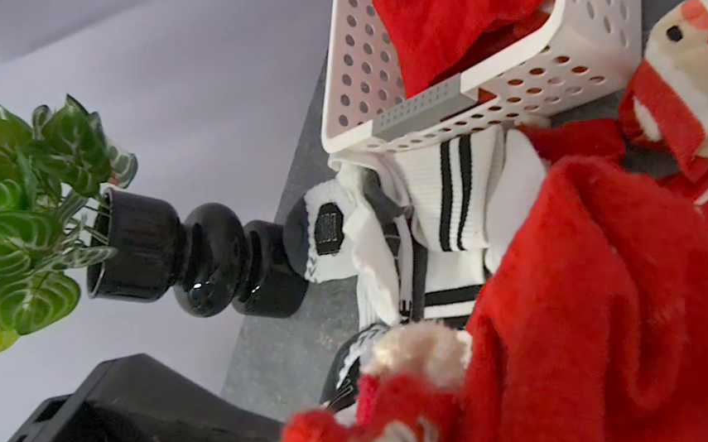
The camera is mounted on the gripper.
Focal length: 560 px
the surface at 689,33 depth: 22.9 cm
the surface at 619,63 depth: 27.5 cm
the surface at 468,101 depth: 29.3 cm
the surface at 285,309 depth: 56.7 cm
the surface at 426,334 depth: 9.1 cm
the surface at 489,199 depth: 32.9 cm
